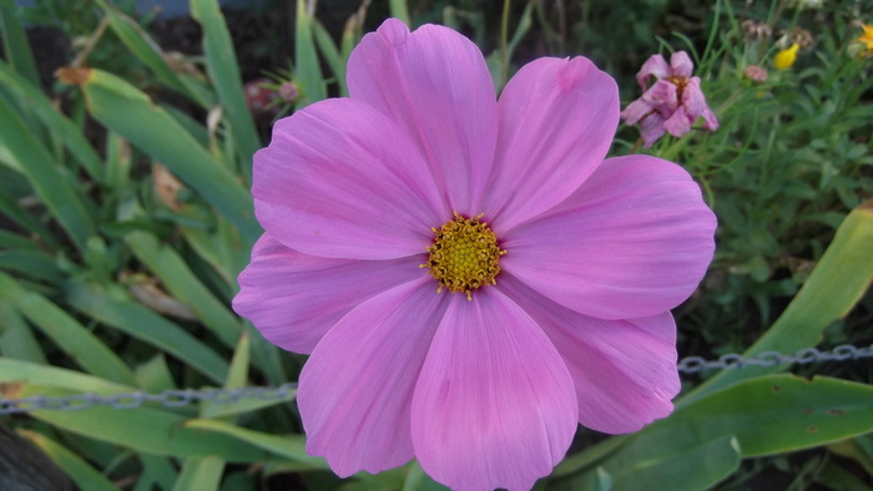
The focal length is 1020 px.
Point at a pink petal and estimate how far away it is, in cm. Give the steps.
Position in the image: (617, 241)
Endpoints: (498, 278), (712, 216)
Size in the image = √((712 − 498)² + (278 − 216)²) = 223 px
True size ≈ 3.9 cm
Distance from the camera = focal length × true size / size in the image = 1020 × 3.9 / 223 = 17.8 cm
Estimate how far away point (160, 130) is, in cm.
26.7
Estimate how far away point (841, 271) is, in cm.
23.6
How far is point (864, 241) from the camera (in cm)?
23.1
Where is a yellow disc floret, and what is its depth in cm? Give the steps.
Position in the image: (464, 256)
Endpoints: (457, 290), (473, 217)
Size in the image = √((473 − 457)² + (290 − 217)²) = 75 px
True size ≈ 1.5 cm
Distance from the camera = focal length × true size / size in the image = 1020 × 1.5 / 75 = 20.4 cm
